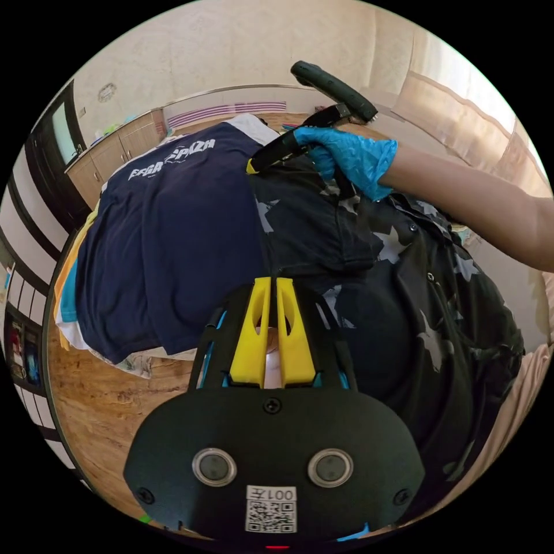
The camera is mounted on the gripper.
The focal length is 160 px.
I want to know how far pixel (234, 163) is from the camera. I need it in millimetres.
Around 267 millimetres.

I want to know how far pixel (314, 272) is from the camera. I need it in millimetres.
Around 185 millimetres.

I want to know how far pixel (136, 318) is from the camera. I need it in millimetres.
Around 173 millimetres.

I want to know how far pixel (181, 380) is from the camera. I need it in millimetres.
Around 575 millimetres.

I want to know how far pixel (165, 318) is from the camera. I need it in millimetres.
Around 177 millimetres.

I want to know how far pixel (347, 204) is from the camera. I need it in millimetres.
Around 216 millimetres.

